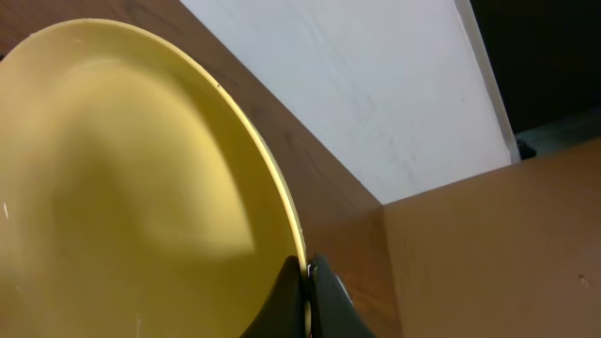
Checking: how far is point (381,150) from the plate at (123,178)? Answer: About 710 millimetres.
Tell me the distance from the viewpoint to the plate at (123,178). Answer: About 123 millimetres.
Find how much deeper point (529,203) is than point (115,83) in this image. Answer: About 592 millimetres.
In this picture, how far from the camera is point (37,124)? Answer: About 125 millimetres.
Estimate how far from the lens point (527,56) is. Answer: About 599 millimetres.
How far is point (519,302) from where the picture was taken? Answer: About 619 millimetres.
